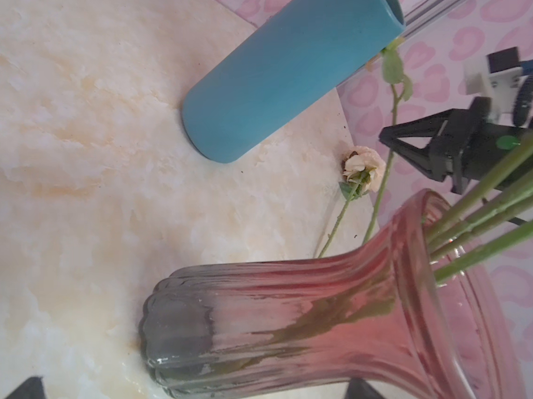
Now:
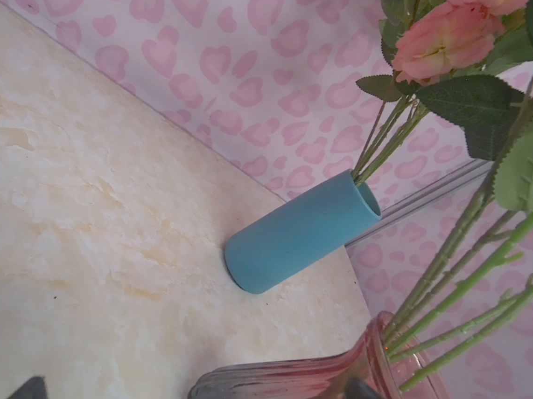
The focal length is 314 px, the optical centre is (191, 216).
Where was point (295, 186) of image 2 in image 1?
[276, 7]
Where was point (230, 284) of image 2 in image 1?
[193, 156]
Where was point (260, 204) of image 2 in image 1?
[230, 40]
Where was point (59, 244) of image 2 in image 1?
out of view
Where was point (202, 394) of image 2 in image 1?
[158, 307]
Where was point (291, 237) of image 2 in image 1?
[270, 79]
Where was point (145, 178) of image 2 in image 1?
[43, 11]
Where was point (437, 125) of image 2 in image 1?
out of view
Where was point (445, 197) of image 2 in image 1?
out of view
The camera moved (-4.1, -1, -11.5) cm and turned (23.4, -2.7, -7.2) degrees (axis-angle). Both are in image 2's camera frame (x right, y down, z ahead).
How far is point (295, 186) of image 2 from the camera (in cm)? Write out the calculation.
Match in image 1: (276, 7)
Lens distortion: small, but non-square pixels can throw off triangulation
Depth ≈ 80.0 cm
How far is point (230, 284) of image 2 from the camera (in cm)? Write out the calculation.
Match in image 1: (193, 156)
Lens distortion: small
Without the rotation = (193, 156) rotated by (-23.4, 2.7, 7.2) degrees = (207, 287)
Disparity in x = 207 − 230 = -23 px
Pixels from centre = 207 − 191 = 16 px
Depth = (focal length × move right − pixels from centre × move ahead) / disparity = (314 × (-4.1) − 16 × (-11.5)) / (-23) = (-1287.4 − (-184)) / (-23) = -1103.4 / (-23) = 48.0 cm
